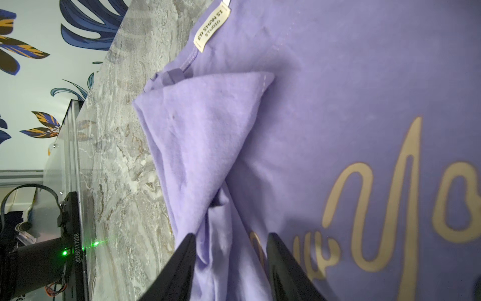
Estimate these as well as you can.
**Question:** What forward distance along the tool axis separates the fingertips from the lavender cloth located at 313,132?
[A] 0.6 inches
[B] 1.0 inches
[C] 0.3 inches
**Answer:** B

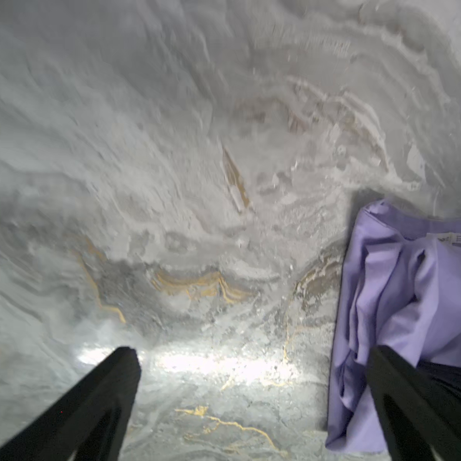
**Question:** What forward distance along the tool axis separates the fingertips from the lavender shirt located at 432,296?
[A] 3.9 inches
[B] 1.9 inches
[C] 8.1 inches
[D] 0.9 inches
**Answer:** A

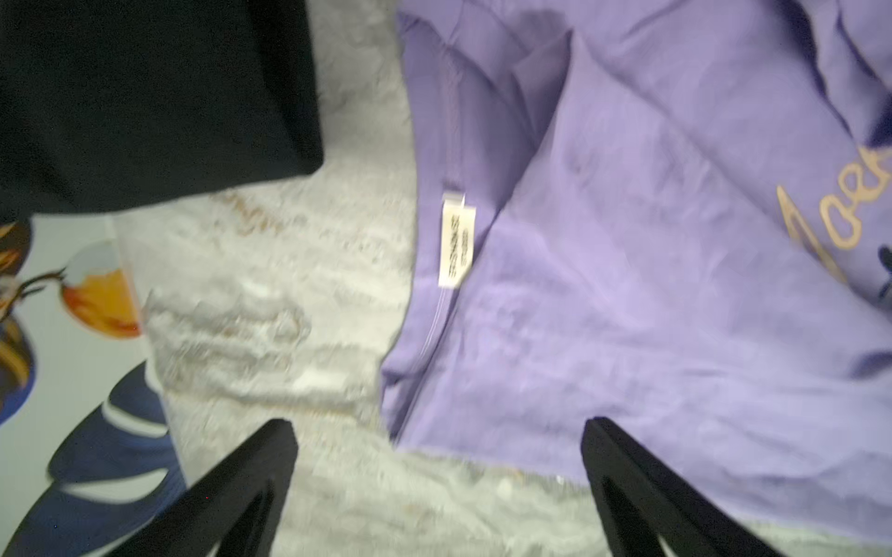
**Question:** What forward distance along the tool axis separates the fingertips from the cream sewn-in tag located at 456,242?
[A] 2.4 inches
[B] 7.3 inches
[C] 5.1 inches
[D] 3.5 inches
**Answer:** D

